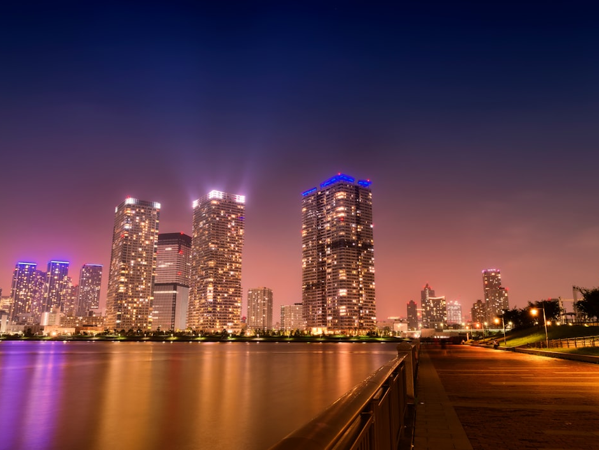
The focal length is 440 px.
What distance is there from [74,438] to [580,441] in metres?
21.0

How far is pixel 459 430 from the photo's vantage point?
10175mm

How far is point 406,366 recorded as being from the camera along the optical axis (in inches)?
507

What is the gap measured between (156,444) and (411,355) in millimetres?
11650

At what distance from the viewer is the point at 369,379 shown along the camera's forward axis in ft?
16.9

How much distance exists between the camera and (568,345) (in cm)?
5096

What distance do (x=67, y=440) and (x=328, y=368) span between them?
42.3m

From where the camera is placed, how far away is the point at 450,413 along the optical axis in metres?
12.3

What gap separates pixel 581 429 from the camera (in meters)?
10.3

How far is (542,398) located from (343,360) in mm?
65281

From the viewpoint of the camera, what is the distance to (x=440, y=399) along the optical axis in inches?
593

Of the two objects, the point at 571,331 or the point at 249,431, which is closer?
the point at 249,431

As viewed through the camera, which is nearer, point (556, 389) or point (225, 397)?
point (556, 389)

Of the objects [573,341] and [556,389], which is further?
[573,341]

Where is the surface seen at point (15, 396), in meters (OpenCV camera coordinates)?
(-22.71, 13.68, 35.29)

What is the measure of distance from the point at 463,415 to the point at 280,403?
20.0 metres

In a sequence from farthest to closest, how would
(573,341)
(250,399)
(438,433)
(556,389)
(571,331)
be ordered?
(571,331) > (573,341) > (250,399) > (556,389) > (438,433)

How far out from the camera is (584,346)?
4334cm

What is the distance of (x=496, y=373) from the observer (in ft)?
84.9

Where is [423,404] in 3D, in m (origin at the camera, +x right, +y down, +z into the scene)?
(3.87, 5.61, 13.93)

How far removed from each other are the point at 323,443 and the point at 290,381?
44.1 m

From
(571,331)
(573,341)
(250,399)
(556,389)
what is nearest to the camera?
(556,389)

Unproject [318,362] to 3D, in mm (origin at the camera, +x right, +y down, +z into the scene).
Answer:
(3184, 22601, 73146)
